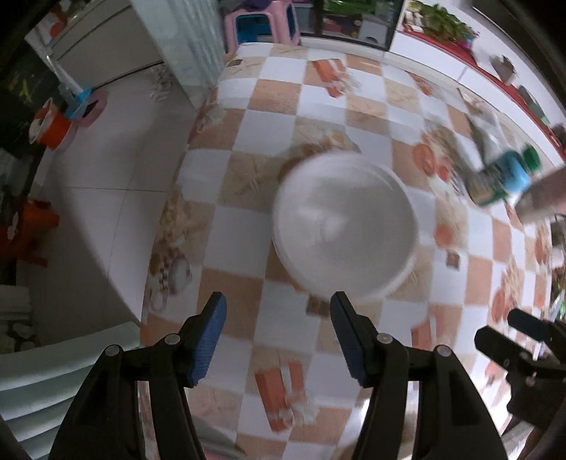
1. Which is farther from the spot the photo was taken from, the point at 114,128 or the point at 327,270?
point at 114,128
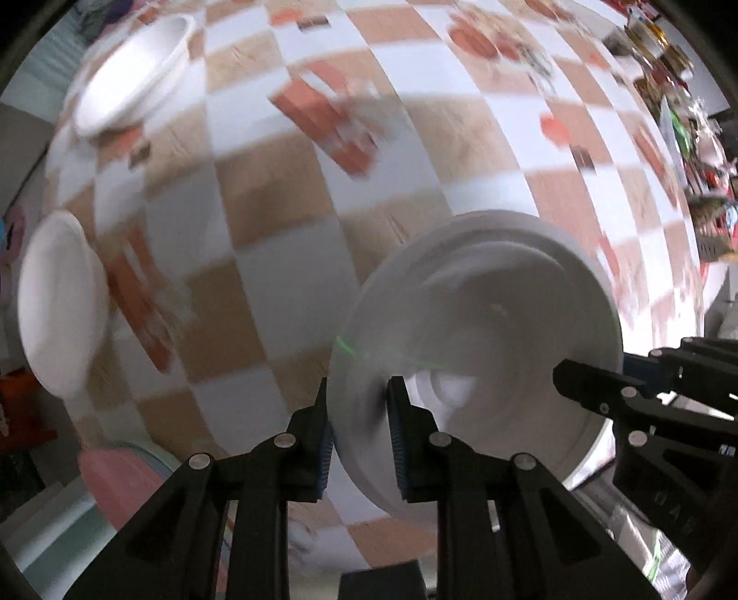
2. Which is farther from the spot the photo was taken from, the point at 133,437 or the point at 479,334?
point at 133,437
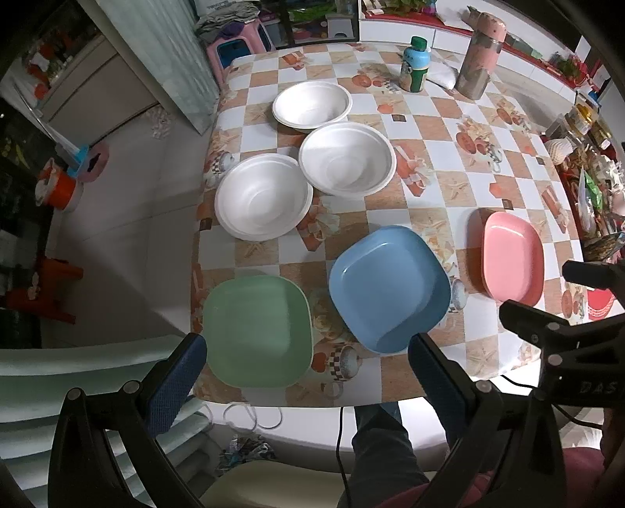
3. Which is farther from the spot the photo was taken from, the point at 289,444 or the point at 120,172?
point at 120,172
